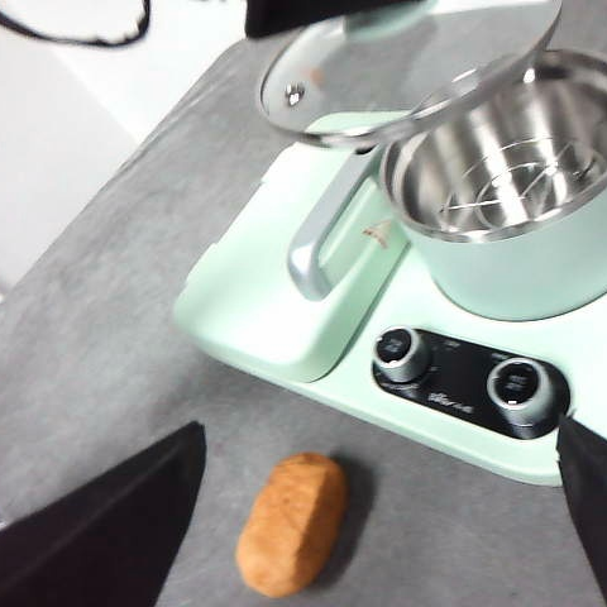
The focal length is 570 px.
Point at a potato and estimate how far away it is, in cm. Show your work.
Location: (290, 531)
Edge pixels: (253, 508), (334, 542)
Span in the image = √((334 - 253)² + (542 - 508)²) = 88 px
Actual span ≈ 5.8 cm
Distance = focal length × actual span / span in the image = 570 × 5.8 / 88 = 37.6 cm
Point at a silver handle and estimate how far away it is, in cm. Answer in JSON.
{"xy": [312, 283], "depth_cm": 39.3}
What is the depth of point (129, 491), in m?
0.092
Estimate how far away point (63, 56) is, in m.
1.150
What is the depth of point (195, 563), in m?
0.425
